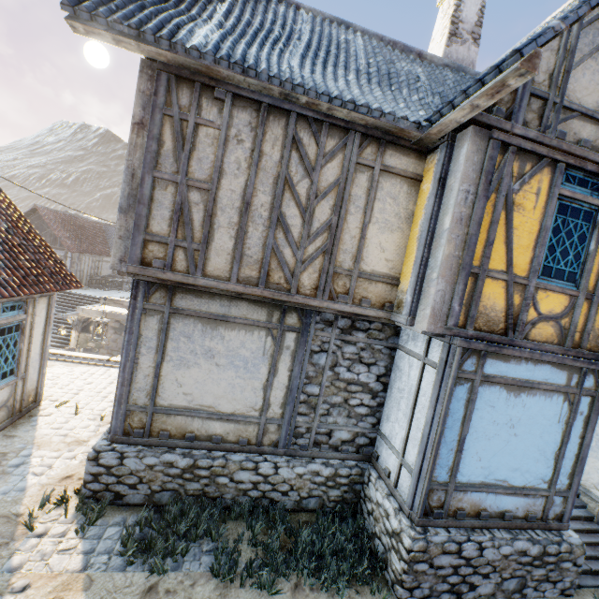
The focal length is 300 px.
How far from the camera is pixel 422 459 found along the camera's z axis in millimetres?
4695

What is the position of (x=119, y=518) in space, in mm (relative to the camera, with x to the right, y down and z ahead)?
(-2942, 3584, 4891)

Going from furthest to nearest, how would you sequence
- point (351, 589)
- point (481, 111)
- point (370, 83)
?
point (370, 83)
point (351, 589)
point (481, 111)

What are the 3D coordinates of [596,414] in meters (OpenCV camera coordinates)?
(5.03, 1.94, 5.07)

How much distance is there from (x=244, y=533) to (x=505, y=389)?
484 cm

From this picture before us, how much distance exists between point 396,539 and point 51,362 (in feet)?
37.4

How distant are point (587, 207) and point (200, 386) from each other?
7.03 meters

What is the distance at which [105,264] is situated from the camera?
28297mm

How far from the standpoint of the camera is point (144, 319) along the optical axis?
5.08 m

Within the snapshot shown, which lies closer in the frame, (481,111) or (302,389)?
(481,111)

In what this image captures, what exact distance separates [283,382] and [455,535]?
3.56m

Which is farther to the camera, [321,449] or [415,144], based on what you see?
[321,449]

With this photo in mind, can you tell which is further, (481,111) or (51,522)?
(51,522)

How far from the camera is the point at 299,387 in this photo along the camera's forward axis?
569cm

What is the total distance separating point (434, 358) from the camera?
4879 mm

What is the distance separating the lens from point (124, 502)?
5141 mm

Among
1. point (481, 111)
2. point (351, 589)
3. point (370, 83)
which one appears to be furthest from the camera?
point (370, 83)

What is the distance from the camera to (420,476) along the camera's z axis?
4.71 m

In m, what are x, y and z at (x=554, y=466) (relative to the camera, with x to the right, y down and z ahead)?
(4.32, 2.83, 5.08)

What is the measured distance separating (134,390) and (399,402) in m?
4.76

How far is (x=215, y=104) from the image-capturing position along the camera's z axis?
4391 millimetres

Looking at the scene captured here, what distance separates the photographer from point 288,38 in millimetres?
5430

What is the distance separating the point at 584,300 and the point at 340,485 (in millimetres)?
5396
